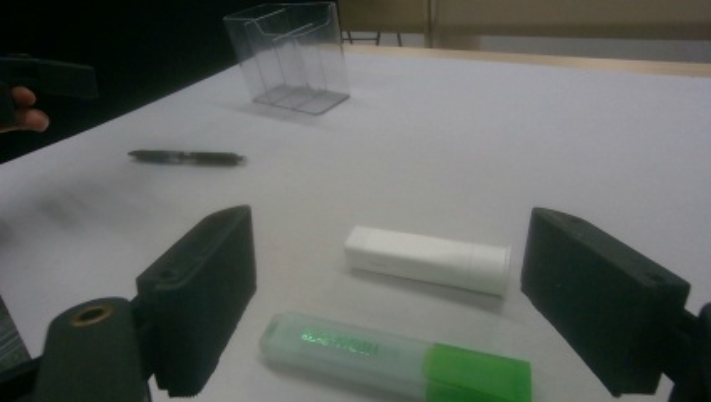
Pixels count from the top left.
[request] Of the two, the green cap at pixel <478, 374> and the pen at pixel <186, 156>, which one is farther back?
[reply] The pen
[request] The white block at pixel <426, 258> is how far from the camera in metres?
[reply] Roughly 0.193 metres
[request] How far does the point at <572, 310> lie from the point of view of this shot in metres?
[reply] Roughly 0.079 metres
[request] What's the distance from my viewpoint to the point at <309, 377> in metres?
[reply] Roughly 0.172 metres
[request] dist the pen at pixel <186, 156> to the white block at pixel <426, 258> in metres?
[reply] Roughly 0.280 metres
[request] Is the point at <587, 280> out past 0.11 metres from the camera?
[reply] No
